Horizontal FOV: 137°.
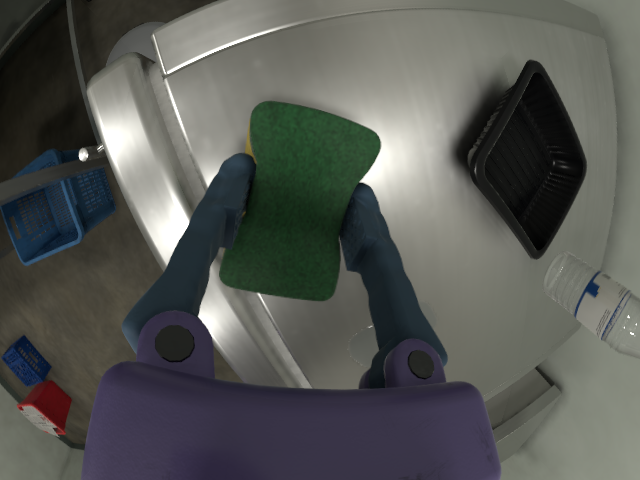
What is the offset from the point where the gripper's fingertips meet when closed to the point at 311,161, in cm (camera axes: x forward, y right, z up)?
(-1.6, 0.7, 1.2)

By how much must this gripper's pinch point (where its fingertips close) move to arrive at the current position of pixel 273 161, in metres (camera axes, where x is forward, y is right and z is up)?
(-0.021, -0.009, 0.011)

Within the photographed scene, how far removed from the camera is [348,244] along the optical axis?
12.2 cm

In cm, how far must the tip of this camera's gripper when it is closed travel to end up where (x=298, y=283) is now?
4.7

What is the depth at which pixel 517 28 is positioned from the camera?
13.7 centimetres

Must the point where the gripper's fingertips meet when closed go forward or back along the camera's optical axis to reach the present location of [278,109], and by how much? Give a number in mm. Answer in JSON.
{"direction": "back", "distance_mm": 28}

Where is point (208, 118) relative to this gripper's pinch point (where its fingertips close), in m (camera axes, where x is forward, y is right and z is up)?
(0.007, -0.056, 0.050)

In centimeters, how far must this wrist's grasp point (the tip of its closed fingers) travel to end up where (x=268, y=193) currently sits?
2.0

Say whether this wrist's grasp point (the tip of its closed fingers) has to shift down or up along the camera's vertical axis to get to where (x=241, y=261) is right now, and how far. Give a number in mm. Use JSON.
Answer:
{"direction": "down", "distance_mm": 34}

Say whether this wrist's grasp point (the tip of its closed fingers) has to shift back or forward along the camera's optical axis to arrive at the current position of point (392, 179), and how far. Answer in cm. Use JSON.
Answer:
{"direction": "forward", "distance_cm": 4.1}

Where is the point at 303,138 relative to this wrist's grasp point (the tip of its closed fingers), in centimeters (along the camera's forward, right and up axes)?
(-2.1, 0.4, 2.2)

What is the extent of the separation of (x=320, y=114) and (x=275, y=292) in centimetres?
9.2

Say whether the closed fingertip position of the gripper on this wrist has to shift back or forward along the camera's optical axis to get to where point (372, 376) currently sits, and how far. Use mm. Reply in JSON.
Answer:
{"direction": "back", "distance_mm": 59}

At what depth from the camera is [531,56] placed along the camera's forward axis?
0.148 m

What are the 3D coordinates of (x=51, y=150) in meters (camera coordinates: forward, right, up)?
(0.526, -0.880, 0.293)

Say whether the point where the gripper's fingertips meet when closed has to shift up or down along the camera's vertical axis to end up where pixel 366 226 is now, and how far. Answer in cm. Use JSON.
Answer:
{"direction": "down", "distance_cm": 1.8}

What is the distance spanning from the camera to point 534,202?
0.666 ft

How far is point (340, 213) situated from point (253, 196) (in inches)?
1.62

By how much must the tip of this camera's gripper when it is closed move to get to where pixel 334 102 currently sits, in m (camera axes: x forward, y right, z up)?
(0.016, 0.020, 0.061)

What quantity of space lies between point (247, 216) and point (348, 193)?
0.048m
